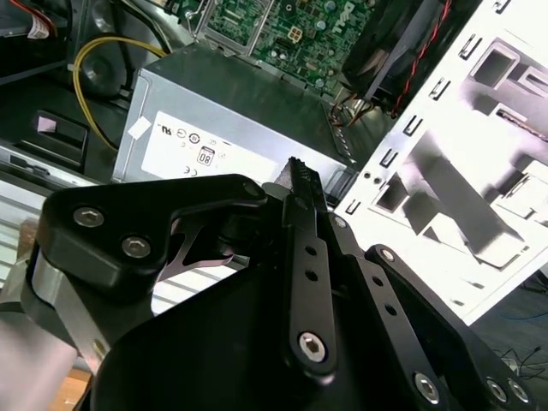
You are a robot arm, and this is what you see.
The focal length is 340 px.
In this image, the depth of the spot at (x=441, y=399) is roughly 6.4 cm.
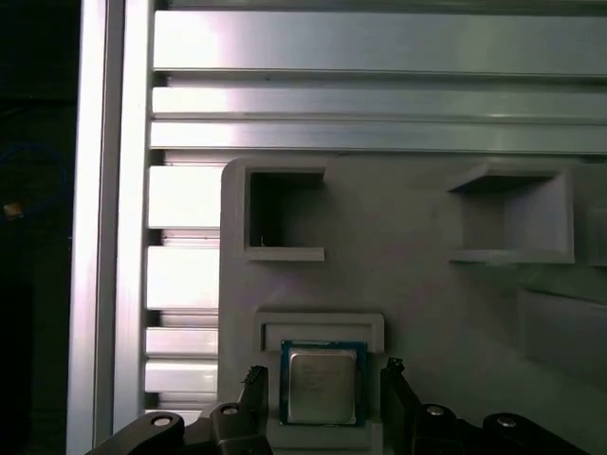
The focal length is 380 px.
In this image, the depth of the spot at (x=574, y=363) is roughly 14.4 cm.
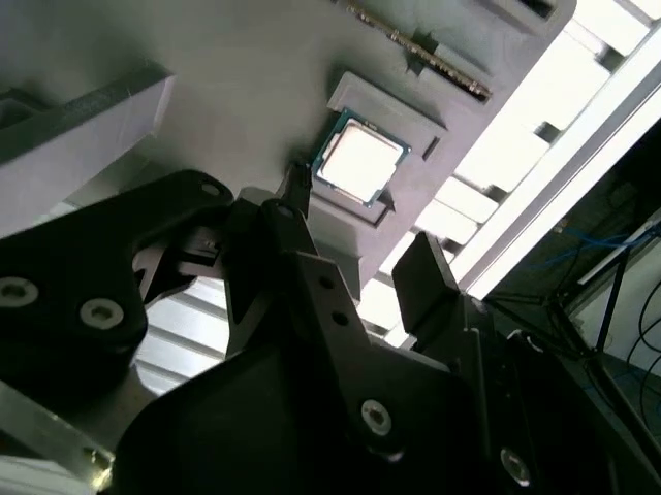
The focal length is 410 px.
In this image, the depth of the spot at (x=238, y=434) is roughly 6.0 cm.
